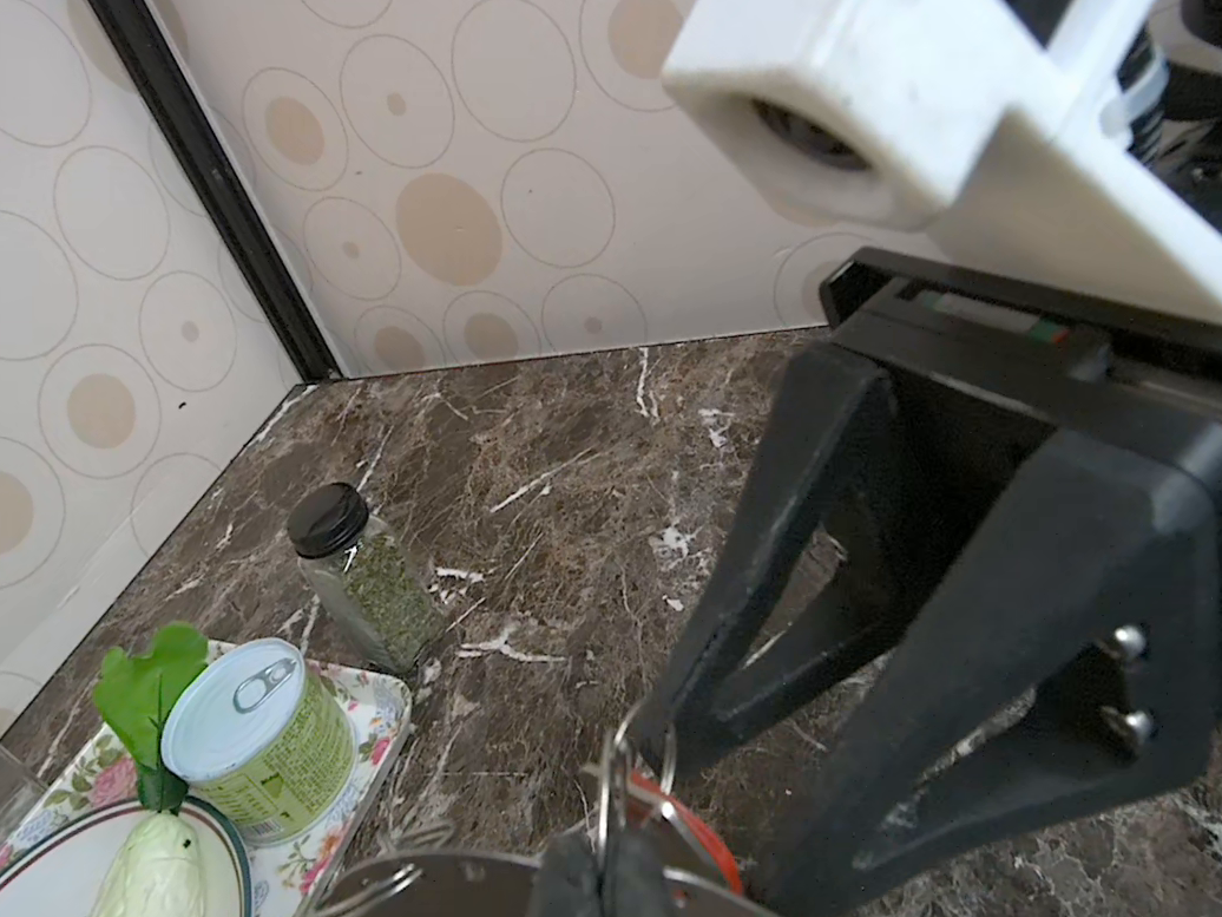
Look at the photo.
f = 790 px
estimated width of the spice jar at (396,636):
2 in.
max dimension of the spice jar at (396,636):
4 in.
